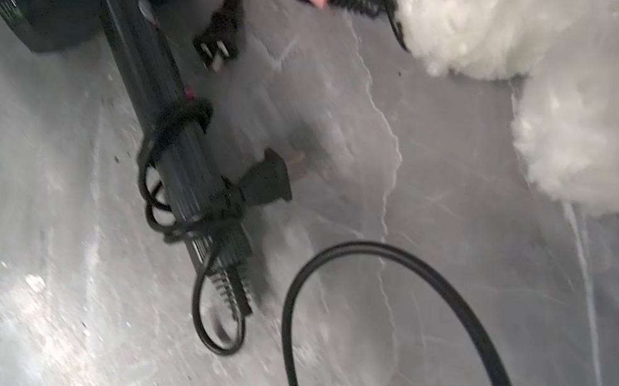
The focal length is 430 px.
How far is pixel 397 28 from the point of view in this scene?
0.262m

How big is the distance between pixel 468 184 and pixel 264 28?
159 mm

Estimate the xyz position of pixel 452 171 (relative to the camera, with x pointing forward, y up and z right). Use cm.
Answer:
(28.0, 1.0, 8.4)

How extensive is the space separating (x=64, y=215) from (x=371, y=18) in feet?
0.737

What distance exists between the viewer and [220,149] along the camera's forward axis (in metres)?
0.275

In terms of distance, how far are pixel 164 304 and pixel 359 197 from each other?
0.135m

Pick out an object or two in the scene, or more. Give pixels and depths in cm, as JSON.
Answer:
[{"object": "plug", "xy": [265, 182], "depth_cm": 22.5}]

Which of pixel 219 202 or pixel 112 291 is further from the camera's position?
pixel 112 291

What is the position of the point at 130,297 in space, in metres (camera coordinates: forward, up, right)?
(0.249, -0.061, -0.112)

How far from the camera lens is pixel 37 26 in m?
0.239

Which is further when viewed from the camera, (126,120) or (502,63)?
(126,120)

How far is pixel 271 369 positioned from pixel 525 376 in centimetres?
14.2

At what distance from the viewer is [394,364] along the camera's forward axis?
249mm

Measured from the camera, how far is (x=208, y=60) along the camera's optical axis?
283mm

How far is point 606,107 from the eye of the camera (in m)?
0.153

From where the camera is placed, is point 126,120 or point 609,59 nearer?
point 609,59

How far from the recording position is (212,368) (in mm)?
241

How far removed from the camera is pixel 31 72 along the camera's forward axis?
0.923ft
